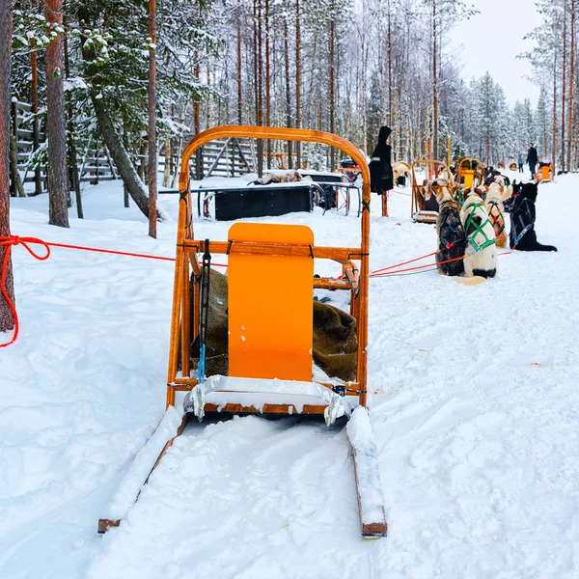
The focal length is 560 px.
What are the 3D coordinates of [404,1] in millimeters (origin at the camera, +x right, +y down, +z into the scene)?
(5880, -14689, 28641)

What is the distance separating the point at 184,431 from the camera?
278 centimetres

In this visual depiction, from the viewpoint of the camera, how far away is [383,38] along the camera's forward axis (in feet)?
103

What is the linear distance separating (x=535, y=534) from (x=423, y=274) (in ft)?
17.8

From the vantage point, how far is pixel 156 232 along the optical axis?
364 inches

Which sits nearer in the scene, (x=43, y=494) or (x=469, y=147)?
(x=43, y=494)

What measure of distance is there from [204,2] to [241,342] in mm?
9099

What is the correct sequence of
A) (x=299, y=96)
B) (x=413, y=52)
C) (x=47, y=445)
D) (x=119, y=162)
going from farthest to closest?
(x=413, y=52) → (x=299, y=96) → (x=119, y=162) → (x=47, y=445)

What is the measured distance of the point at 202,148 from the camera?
67.5 feet

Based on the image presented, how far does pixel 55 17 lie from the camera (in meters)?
6.69

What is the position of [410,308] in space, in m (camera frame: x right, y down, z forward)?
(1.19, 0.18, 5.50)

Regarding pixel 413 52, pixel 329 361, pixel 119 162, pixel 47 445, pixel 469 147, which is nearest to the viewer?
pixel 47 445

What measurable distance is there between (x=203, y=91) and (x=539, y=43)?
2771 centimetres

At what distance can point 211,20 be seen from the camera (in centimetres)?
1125

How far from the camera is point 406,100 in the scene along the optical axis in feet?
108

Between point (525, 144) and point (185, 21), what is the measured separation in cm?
7448

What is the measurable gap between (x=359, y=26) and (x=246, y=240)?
32.9m

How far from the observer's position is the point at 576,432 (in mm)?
2631

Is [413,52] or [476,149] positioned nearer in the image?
[413,52]

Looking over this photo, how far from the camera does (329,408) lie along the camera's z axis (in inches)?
103

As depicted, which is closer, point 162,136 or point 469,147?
point 162,136

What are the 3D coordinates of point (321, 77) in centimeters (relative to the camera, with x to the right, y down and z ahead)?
(189, -1241, 3291)

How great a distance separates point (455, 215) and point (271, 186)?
6339 mm
